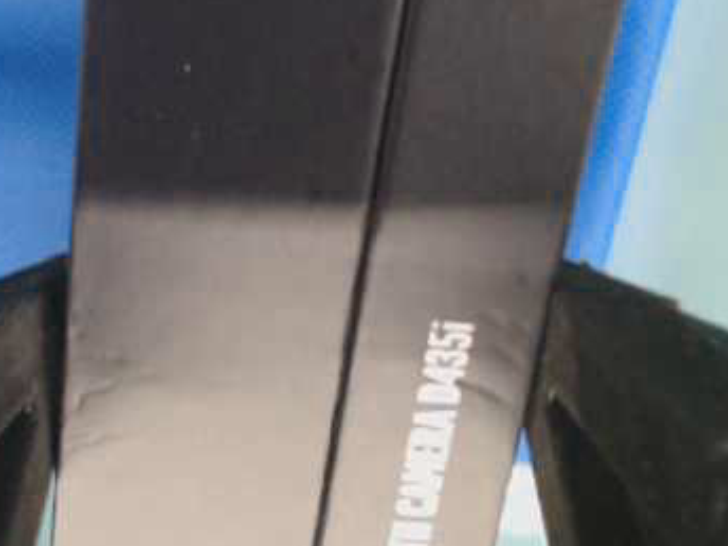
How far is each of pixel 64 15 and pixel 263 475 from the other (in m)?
0.110

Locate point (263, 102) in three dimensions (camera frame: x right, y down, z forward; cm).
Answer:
(-1.0, -1.7, 13.5)

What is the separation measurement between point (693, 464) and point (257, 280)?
0.189 ft

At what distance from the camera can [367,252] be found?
0.143m

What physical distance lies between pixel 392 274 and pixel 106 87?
0.115ft

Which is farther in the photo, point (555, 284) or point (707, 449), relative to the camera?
point (555, 284)

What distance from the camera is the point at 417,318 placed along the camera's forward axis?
147 millimetres

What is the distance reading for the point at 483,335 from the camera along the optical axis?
14.8 centimetres

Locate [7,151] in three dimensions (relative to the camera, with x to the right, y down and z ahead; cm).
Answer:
(-6.3, -2.2, 24.2)

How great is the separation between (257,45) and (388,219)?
23mm

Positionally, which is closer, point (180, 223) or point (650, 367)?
point (650, 367)

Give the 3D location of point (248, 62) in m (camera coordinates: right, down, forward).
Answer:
(-0.011, -0.020, 0.133)

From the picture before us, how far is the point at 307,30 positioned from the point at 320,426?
0.149ft

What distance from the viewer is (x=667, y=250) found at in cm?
24.6

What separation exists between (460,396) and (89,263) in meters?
0.043

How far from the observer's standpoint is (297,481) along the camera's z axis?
156 mm

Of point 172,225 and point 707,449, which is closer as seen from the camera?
point 707,449

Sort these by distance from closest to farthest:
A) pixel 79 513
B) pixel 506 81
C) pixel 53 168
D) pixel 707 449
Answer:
pixel 707 449 < pixel 506 81 < pixel 79 513 < pixel 53 168

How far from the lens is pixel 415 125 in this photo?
0.448 feet

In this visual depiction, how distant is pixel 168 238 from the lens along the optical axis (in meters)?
0.141

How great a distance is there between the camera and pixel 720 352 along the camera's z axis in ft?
0.378

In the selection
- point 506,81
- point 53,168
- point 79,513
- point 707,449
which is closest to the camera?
point 707,449

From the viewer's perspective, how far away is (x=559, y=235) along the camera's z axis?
5.61 inches
